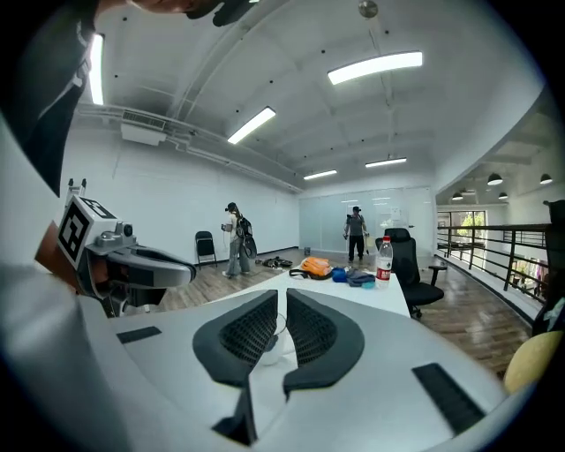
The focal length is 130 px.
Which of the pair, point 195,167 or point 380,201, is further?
point 380,201

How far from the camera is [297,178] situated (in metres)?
5.980

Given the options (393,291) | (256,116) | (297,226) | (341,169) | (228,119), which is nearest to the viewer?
(393,291)

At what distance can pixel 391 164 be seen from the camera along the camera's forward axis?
3.867 metres

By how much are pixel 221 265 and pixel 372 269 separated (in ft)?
13.088

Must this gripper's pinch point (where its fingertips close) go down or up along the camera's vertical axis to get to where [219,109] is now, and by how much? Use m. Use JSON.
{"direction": "up", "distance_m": 2.666}

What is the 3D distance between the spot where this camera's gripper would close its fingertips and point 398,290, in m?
0.635

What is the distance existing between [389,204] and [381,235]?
3.755 feet

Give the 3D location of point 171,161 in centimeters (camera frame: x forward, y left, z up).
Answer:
(267.3, 279.8, 156.7)

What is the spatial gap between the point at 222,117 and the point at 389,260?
3.988m

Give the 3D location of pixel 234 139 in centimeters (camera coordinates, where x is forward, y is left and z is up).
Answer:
(240.8, 96.0, 173.9)

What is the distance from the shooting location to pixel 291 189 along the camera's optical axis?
606.4cm

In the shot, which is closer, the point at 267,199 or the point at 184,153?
the point at 184,153

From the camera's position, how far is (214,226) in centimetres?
356.1

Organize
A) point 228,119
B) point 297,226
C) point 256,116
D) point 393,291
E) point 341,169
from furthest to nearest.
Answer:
point 297,226, point 341,169, point 228,119, point 256,116, point 393,291

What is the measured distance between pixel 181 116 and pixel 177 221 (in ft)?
8.346

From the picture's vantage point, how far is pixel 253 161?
165.67 inches

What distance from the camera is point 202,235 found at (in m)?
3.262

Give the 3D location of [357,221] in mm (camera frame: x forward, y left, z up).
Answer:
(3657, -2303, 57)

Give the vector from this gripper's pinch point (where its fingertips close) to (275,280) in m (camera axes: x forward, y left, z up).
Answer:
(0.555, 0.019, -0.246)

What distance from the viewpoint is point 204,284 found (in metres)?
2.231

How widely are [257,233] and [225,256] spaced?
1.363 metres

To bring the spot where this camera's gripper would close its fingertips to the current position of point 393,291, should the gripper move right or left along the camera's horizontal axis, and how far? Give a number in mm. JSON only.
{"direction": "right", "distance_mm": 470}

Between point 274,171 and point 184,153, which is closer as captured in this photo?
point 184,153

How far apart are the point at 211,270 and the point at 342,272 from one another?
3280 mm

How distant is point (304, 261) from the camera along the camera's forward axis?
0.733 meters

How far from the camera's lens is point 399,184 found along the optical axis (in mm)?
3725
